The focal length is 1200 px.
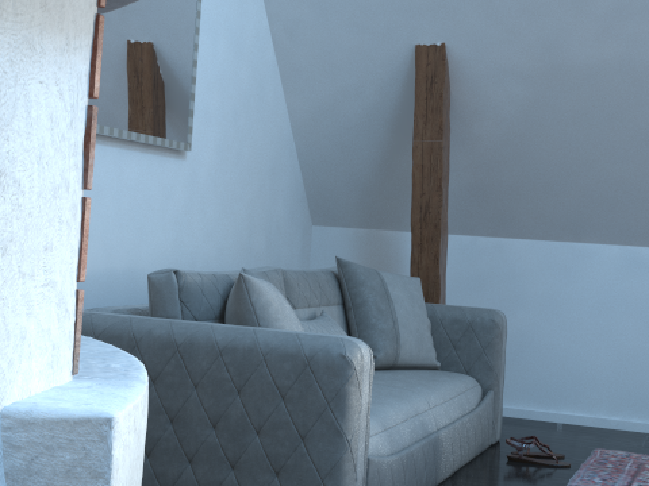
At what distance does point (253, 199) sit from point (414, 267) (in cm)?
87

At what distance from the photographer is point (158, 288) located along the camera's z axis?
389 centimetres

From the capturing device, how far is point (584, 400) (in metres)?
6.33

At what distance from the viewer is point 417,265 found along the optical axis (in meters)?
6.00

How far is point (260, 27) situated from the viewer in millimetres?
5915

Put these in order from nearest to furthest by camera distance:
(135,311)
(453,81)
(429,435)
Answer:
(135,311) < (429,435) < (453,81)

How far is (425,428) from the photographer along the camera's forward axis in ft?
14.4

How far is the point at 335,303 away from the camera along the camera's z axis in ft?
17.1

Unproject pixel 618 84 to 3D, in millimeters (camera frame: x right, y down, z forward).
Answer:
(1389, -751, 5650)

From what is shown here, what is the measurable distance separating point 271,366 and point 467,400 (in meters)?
1.83

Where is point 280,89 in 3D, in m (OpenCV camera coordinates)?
(-0.23, -0.80, 6.23)

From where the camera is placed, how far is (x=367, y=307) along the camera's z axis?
5.21 metres

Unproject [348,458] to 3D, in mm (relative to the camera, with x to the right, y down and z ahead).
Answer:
(66, 608, 3425)

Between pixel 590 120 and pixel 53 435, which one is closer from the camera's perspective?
pixel 53 435

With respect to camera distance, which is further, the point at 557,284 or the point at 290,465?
the point at 557,284

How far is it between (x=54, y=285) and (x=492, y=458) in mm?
3698

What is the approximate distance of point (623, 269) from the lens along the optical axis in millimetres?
6269

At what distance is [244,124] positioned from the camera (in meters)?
5.81

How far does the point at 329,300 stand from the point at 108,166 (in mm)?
1140

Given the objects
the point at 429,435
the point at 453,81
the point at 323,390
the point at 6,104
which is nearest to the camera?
the point at 6,104

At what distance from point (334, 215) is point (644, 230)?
1.68 meters

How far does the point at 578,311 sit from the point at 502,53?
1.49m

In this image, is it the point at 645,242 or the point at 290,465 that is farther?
the point at 645,242
